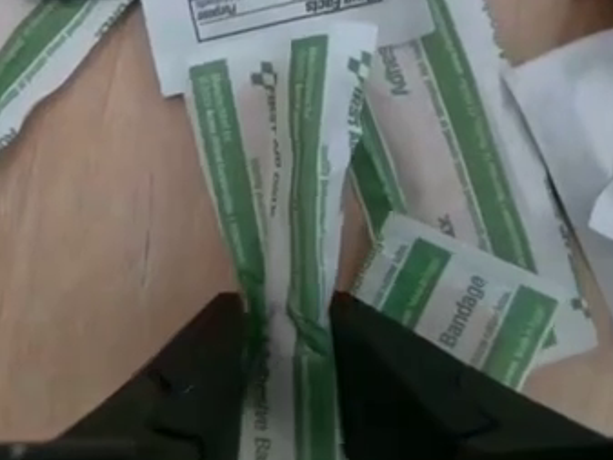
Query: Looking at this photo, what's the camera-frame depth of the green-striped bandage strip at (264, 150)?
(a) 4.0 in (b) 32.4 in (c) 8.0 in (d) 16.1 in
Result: (a) 4.0 in
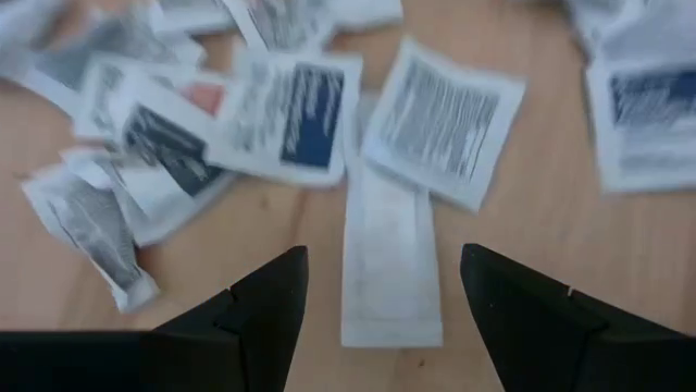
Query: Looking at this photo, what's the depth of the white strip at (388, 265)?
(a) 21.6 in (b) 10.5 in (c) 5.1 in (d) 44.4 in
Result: (c) 5.1 in
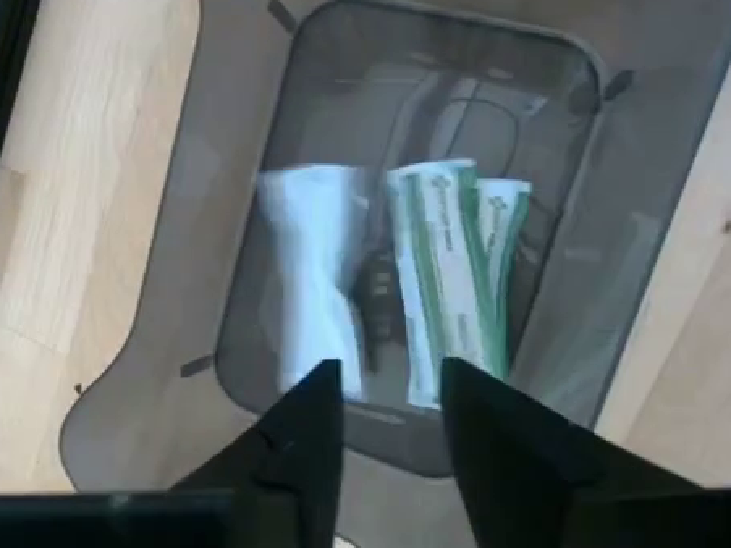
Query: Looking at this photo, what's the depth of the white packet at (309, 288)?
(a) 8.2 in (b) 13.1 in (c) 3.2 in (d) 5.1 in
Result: (a) 8.2 in
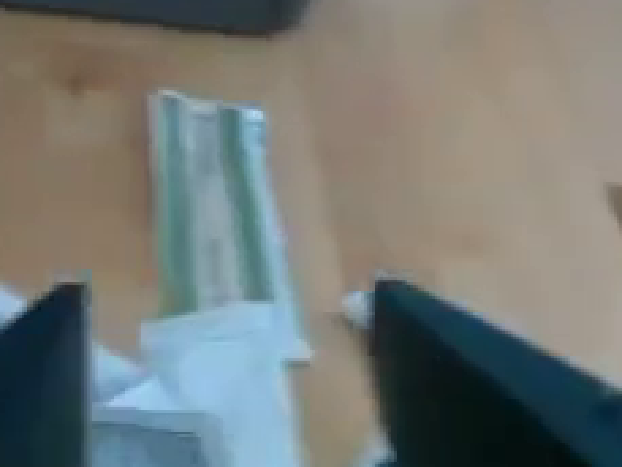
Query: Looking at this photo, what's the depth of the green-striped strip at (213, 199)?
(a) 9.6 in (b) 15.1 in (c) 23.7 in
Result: (a) 9.6 in
